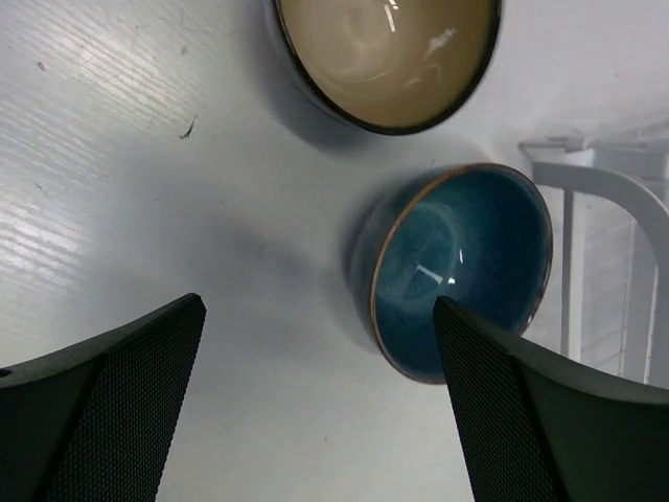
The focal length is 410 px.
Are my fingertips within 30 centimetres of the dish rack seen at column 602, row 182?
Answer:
yes
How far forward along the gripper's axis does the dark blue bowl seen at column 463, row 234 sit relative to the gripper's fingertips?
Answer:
125 millimetres
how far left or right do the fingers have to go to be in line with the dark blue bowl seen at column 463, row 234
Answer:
right 102 millimetres
